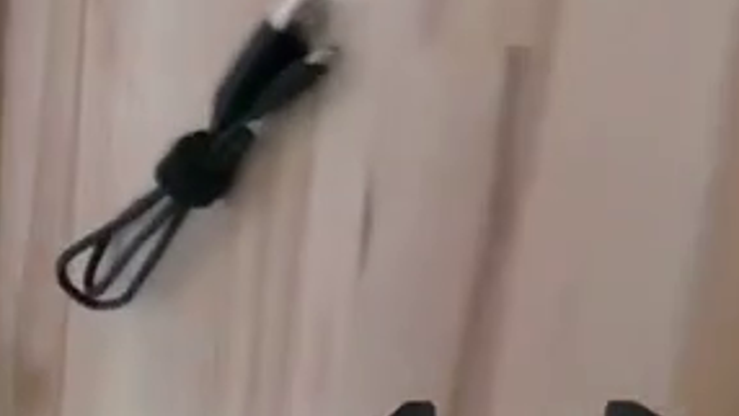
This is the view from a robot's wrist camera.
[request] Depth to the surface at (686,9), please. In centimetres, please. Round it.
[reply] 19cm.
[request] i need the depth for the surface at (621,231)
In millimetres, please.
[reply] 194mm.
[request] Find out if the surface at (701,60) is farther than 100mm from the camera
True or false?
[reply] True.
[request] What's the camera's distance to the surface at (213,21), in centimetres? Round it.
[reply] 28cm.
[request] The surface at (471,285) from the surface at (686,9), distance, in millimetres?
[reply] 84mm.
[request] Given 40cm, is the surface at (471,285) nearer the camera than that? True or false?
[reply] True.
